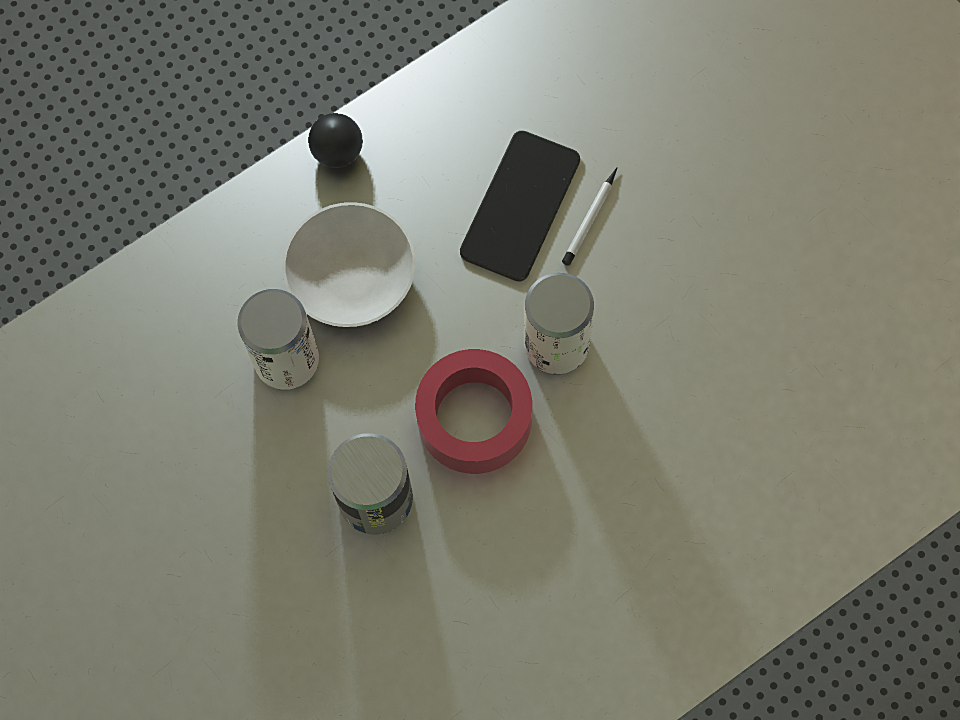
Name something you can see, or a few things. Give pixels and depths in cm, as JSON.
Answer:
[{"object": "phone", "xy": [520, 205], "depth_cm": 188.3}, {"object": "can", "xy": [371, 483], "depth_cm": 168.9}]

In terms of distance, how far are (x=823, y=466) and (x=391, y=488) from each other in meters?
0.436

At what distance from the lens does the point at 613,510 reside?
1789 mm

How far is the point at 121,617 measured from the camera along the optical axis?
176.5 cm

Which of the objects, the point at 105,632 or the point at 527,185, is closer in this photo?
the point at 105,632

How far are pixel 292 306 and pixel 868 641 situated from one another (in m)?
1.251

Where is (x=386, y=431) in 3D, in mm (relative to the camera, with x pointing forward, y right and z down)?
(1819, -93, 71)

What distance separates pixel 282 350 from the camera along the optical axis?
1721 mm

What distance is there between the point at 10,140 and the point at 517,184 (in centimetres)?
129.6

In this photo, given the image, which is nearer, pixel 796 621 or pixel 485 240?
pixel 796 621

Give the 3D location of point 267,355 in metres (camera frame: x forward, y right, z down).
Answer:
(1.726, -0.202, -0.004)

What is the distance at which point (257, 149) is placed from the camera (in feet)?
9.487

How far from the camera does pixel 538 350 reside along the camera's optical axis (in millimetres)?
1777

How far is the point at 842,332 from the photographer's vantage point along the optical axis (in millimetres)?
1842

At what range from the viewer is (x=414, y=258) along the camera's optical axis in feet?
6.017

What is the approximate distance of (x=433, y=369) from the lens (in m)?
1.787

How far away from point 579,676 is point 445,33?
1.476 metres
